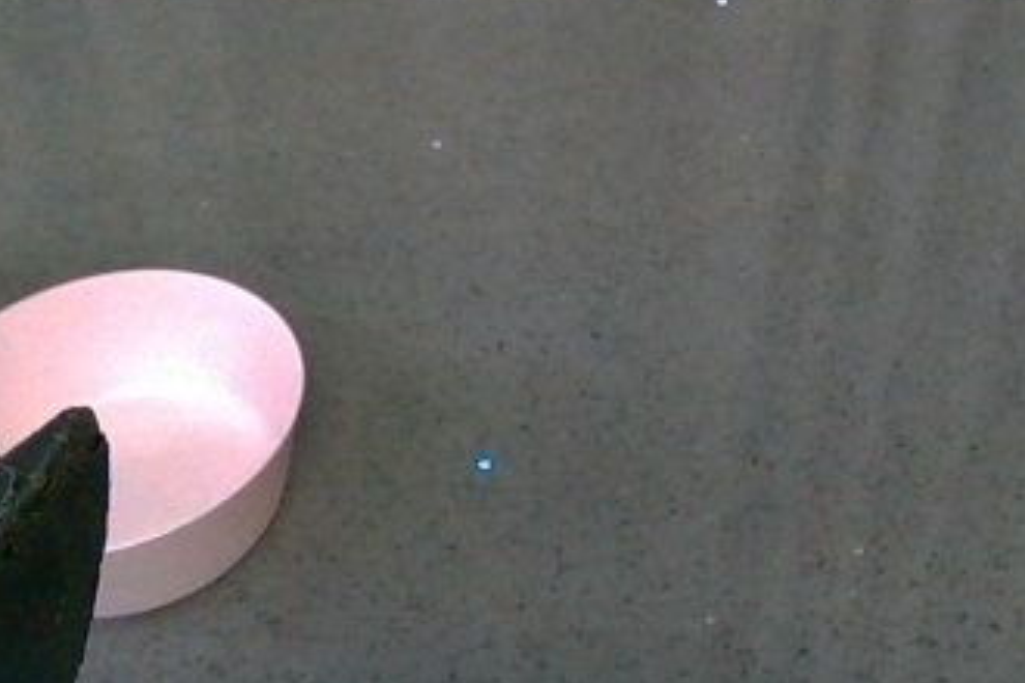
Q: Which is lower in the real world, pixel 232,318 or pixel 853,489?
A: Pixel 853,489.
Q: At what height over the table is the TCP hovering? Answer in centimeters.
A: About 23.2 centimeters.
